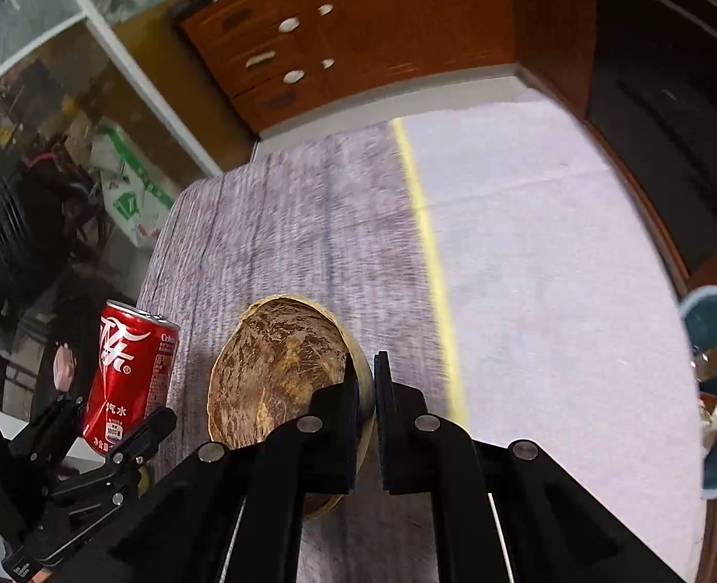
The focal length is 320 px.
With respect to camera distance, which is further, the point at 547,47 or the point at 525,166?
the point at 547,47

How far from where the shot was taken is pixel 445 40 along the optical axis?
3.079 ft

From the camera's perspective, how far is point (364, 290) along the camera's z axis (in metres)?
0.264

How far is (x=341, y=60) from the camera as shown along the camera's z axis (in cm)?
101.3

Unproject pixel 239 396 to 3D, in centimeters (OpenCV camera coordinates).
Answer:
(-6.0, 5.3, 14.5)

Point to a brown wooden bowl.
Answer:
[278,369]

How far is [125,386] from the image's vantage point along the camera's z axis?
0.146m

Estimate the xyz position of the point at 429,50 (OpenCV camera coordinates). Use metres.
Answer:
(0.283, -0.975, 0.984)

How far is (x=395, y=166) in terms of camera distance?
0.316m

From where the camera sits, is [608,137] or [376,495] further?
[608,137]

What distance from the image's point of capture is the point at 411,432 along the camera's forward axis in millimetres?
74

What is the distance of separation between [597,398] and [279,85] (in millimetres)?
1395

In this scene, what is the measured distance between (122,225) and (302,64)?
939mm

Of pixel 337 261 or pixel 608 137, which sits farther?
pixel 608 137

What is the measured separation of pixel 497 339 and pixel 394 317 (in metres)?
0.081

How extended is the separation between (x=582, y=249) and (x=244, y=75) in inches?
52.42

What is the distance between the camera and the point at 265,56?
949 mm

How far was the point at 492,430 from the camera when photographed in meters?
0.186

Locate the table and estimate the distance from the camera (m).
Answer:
(525,261), 0.229 m
